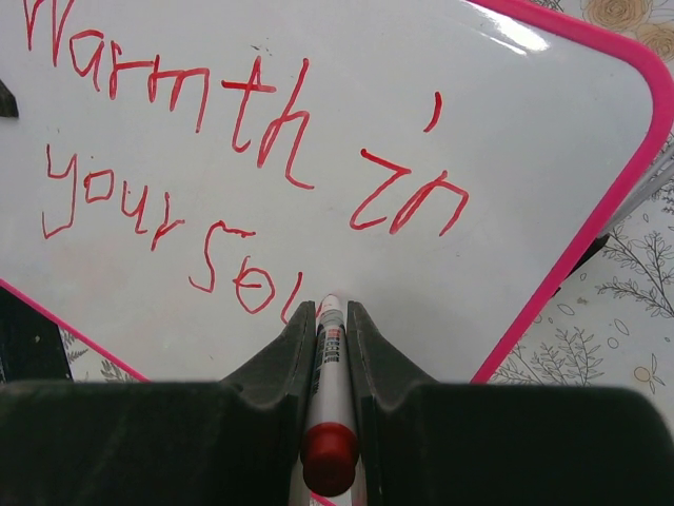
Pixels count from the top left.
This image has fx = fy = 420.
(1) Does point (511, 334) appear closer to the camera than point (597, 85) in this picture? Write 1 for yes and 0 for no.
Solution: 0
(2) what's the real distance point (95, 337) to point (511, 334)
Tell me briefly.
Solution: 266 millimeters or so.
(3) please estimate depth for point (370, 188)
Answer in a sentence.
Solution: I'd say 170 millimeters.
